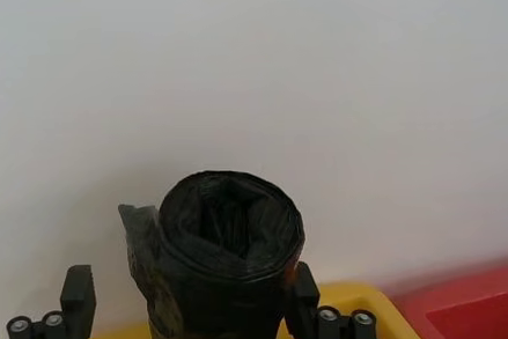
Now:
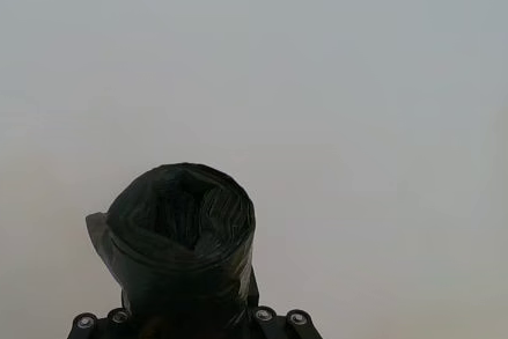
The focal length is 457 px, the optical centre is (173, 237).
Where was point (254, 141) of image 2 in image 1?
out of view
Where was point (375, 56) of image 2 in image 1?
out of view
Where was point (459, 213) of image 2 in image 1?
out of view
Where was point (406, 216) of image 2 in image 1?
out of view
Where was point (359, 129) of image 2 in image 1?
out of view
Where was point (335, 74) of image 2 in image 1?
out of view
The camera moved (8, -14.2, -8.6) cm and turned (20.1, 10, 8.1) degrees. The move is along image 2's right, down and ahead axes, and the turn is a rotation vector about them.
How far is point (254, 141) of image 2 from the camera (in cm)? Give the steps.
Same point in image 1: out of view, so can't triangulate
Depth ≈ 28.3 cm
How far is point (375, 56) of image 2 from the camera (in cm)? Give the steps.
Same point in image 1: out of view, so can't triangulate
Depth ≈ 30.9 cm
